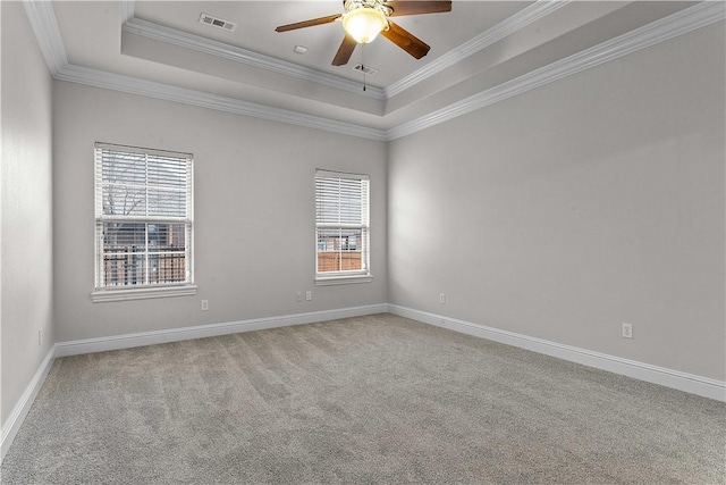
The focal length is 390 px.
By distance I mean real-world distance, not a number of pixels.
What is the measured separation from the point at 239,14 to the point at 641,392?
14.9 ft

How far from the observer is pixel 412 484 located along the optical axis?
1.84 metres

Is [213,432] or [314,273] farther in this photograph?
[314,273]

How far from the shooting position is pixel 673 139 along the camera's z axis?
9.90ft

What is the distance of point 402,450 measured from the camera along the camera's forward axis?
7.02 ft

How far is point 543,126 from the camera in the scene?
3920 millimetres

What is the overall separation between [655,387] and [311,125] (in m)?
4.67

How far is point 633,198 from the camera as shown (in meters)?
3.25

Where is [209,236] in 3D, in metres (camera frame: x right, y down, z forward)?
(-1.82, -0.07, 4.58)

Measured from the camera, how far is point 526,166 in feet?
13.4

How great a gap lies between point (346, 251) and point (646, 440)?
4150mm

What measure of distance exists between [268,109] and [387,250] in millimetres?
2674

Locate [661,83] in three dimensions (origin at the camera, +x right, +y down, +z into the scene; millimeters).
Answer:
(2380, -1265, 3076)

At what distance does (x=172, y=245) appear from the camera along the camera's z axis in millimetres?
4445

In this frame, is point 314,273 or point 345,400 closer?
point 345,400

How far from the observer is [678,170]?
9.81 ft

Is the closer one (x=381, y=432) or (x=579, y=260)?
(x=381, y=432)

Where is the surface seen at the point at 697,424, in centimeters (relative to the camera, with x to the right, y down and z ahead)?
(211, 115, 244)

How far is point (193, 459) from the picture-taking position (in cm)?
205

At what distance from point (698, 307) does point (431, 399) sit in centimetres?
212

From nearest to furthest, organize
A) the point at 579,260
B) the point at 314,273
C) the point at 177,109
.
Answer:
the point at 579,260 < the point at 177,109 < the point at 314,273

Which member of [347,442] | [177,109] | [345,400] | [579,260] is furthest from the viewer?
[177,109]

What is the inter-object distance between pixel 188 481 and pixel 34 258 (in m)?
2.23
